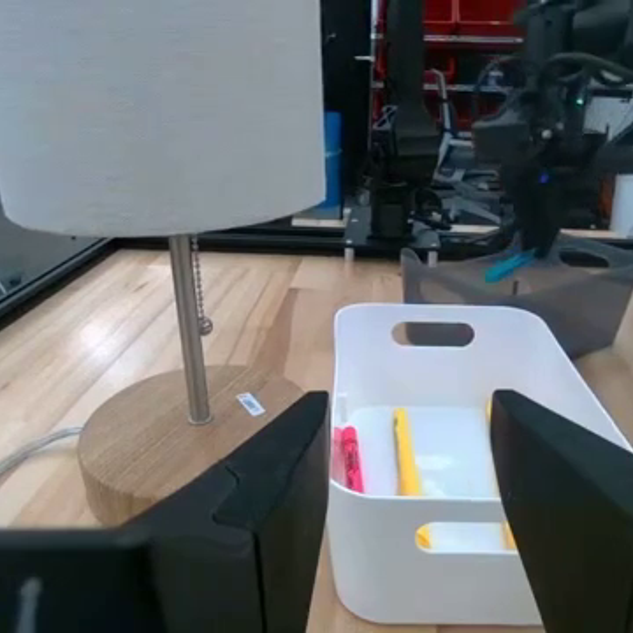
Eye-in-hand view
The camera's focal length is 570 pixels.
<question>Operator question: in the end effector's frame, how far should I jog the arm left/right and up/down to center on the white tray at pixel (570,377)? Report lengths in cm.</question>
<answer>right by 10.7, then down by 8.5</answer>
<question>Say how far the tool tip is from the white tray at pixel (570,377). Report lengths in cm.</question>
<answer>24.0</answer>
